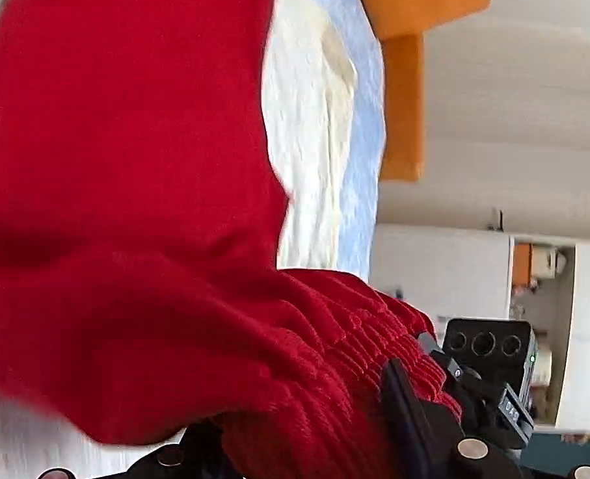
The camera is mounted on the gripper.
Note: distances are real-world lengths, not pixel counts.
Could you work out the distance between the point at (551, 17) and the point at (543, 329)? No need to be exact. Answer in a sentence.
The distance of the point at (551, 17) from the point at (543, 329) is about 1.6m.

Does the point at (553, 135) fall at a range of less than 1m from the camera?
no

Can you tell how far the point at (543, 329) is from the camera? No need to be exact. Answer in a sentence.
Along the camera's viewing axis, the point at (543, 329) is 1.9m out.

